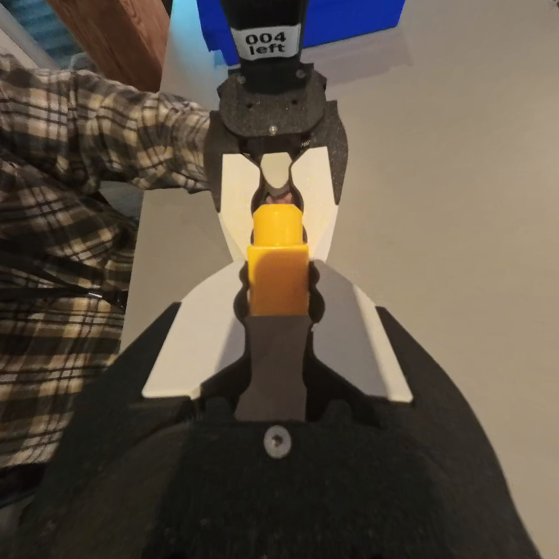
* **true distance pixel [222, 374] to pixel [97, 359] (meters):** 0.36
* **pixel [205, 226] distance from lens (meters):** 0.31
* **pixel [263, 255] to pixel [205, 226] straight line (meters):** 0.22
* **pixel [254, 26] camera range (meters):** 0.13
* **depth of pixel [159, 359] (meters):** 0.07
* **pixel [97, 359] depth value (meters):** 0.33
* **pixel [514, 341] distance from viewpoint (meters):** 0.22
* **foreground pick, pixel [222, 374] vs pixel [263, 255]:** pixel [222, 374]
